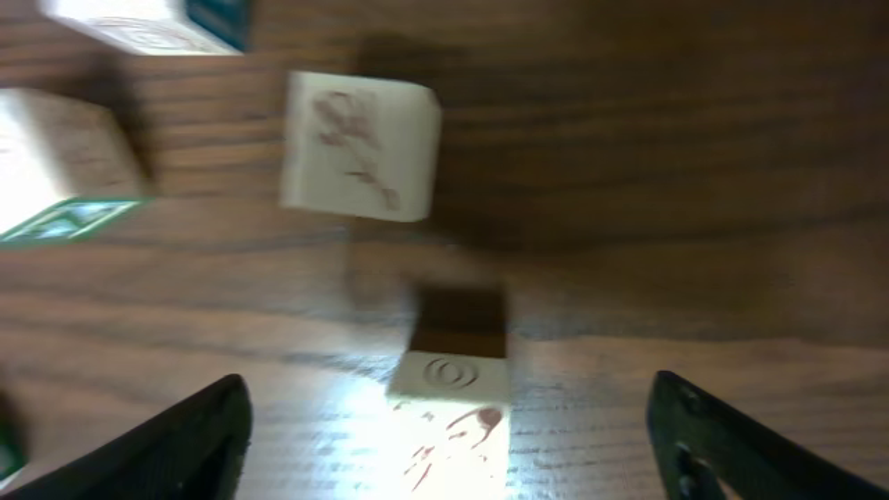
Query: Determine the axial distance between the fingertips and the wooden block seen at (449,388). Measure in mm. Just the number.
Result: 16
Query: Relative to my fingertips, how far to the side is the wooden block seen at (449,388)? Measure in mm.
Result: 2 right
